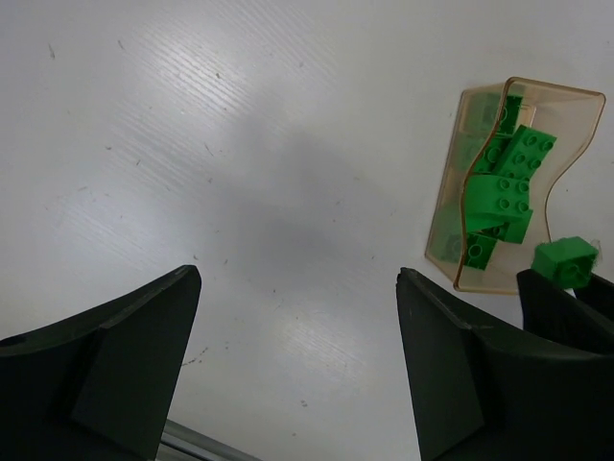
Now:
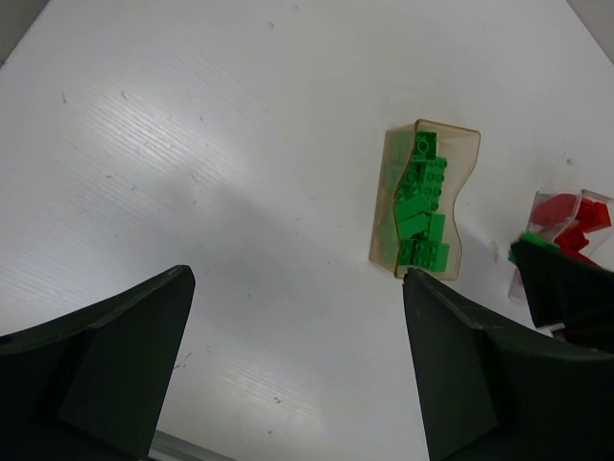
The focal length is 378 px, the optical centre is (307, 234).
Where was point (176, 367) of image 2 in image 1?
[188, 364]
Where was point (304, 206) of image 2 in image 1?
[346, 188]
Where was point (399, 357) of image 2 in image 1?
hidden
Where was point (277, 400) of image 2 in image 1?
[303, 402]
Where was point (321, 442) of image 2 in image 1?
[351, 448]
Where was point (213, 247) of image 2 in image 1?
[232, 232]
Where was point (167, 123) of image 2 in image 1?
[175, 80]
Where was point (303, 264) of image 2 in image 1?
[341, 257]
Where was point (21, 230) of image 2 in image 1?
[18, 207]
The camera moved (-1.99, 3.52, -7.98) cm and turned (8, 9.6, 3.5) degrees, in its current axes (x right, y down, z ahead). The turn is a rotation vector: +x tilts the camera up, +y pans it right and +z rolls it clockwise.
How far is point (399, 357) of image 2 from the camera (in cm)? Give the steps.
In image 1: hidden, so can't triangulate
Estimated depth ≈ 47.6 cm
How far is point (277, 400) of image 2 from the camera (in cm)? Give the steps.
In image 1: (303, 402)
Lens distortion: small
Corrected for the turn = (303, 402) rotated by (-8, -9.6, -3.5) degrees = (249, 475)
Disparity in y = 475 - 400 = 75 px
Pixels from centre = 475 - 234 = 241 px
Depth = (focal length * move down - pixels from centre * move ahead) / disparity = (378 * 3.52 - 241 * (-7.98)) / 75 = (1330.56 - (-1923.18)) / 75 = 3253.74 / 75 = 43.4 cm
